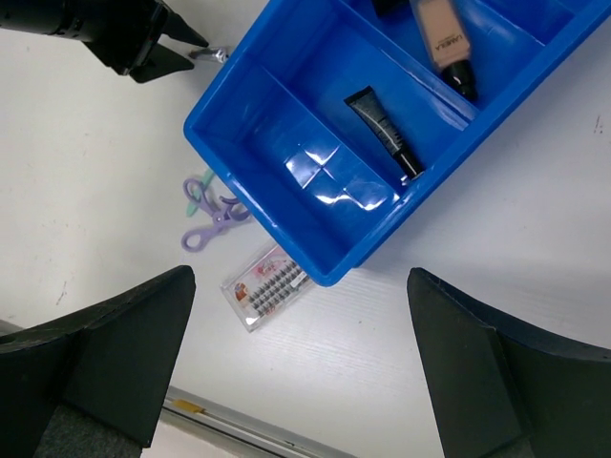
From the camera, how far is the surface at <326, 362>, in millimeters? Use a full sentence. In camera coordinates, the surface at <326, 362> has a depth of 380 millimeters.
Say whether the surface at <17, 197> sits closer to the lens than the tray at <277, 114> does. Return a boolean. False
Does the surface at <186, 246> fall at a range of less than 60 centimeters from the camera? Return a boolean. True
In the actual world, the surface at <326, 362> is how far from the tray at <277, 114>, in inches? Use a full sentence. Between the surface at <326, 362> and the tray at <277, 114>, the distance is 10.2 inches.
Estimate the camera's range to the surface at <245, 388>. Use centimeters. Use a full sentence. From where the picture was taken, the surface at <245, 388> is about 41.7 centimeters away.
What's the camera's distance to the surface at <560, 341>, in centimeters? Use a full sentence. The camera is separated from the surface at <560, 341> by 7.7 centimeters.
